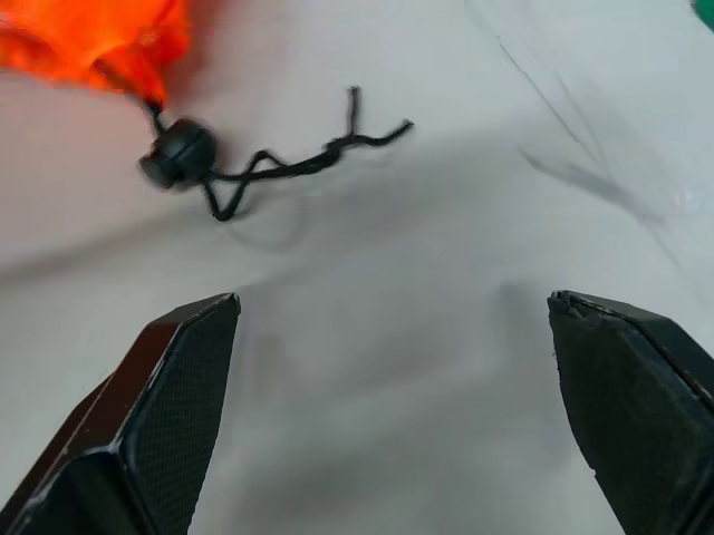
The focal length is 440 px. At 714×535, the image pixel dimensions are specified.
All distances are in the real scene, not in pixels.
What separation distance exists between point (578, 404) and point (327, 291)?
0.065 m

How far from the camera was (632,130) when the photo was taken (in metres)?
0.165

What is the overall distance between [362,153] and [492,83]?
0.063 m

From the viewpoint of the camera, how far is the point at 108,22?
0.116 metres

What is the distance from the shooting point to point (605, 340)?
0.076m

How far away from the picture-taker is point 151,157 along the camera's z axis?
4.46 inches

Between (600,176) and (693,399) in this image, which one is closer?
(693,399)

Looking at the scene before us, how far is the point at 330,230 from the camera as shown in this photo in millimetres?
126

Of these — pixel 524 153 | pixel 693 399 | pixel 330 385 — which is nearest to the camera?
pixel 693 399

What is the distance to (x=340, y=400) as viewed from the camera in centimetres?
10.7

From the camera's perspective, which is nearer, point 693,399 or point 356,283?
point 693,399

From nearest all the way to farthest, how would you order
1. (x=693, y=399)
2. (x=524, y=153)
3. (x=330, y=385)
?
(x=693, y=399)
(x=330, y=385)
(x=524, y=153)

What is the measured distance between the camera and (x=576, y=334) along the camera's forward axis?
0.087 meters

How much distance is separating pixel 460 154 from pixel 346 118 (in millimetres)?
38

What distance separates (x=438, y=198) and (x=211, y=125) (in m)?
0.071

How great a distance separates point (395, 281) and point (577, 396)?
0.172 ft

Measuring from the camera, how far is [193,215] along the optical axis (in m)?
0.122

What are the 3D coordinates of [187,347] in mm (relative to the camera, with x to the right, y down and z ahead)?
(-27, 13, 73)

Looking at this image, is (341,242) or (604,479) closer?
(604,479)

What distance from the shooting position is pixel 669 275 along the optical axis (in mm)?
141

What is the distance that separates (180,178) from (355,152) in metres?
0.052

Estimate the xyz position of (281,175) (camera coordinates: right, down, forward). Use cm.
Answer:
(-2.0, -2.7, 12.8)

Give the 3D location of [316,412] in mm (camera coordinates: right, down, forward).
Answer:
(-8, 35, 103)
